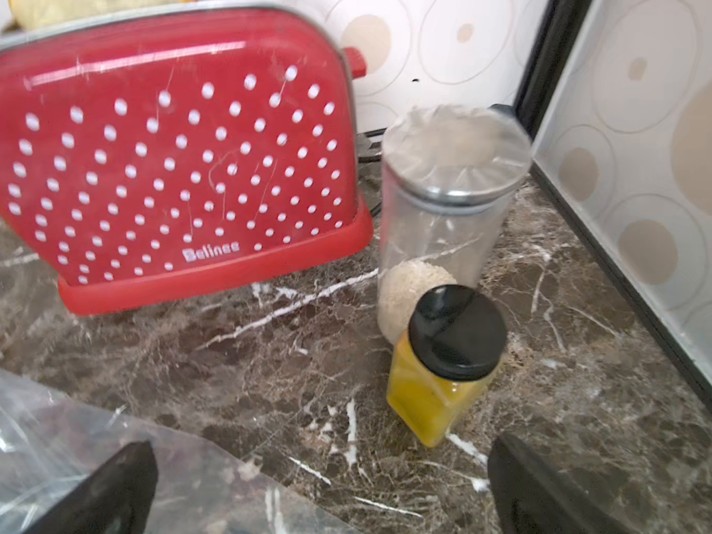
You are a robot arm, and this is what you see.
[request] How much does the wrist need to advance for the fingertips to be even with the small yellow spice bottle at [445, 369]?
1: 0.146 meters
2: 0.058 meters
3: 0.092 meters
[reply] 2: 0.058 meters
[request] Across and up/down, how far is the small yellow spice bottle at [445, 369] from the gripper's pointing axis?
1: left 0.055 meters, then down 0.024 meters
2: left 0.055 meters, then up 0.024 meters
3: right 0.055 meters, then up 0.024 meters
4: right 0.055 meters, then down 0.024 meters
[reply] 4: right 0.055 meters, then down 0.024 meters
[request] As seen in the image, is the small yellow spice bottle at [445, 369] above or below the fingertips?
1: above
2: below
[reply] 1: above
